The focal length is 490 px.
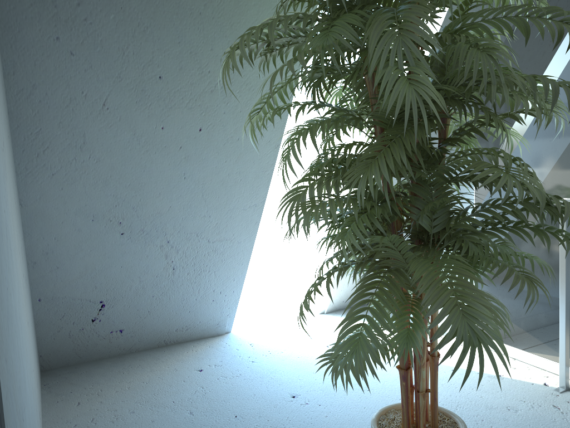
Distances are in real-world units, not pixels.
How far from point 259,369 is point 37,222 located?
4.30 feet

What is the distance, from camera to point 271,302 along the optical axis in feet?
12.1

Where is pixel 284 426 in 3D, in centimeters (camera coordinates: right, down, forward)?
(0, 87, 203)

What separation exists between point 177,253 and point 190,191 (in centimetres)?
40

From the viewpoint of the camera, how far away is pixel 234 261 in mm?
2766

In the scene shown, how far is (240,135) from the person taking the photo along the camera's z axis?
221 cm

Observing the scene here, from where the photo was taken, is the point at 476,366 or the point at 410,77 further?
the point at 476,366

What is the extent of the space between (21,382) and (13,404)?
292 millimetres

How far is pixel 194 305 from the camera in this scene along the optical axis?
114 inches

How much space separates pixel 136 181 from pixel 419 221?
4.32ft

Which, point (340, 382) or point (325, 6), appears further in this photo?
point (340, 382)

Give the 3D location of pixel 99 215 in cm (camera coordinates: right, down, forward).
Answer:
(-82, 1, 219)

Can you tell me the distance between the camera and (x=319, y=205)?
47.2 inches

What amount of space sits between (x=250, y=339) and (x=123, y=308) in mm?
825

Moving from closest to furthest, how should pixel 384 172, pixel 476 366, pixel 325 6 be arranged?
pixel 384 172, pixel 325 6, pixel 476 366

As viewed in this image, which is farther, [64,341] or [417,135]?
[64,341]

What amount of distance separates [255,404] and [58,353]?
47.1 inches

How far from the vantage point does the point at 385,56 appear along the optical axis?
107 cm

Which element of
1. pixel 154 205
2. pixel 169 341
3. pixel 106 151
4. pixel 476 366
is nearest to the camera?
pixel 106 151

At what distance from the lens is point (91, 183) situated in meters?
2.07

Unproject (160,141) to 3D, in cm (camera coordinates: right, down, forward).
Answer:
(-52, -30, 207)

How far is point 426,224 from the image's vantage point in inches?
52.1

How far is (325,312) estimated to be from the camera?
3524 millimetres
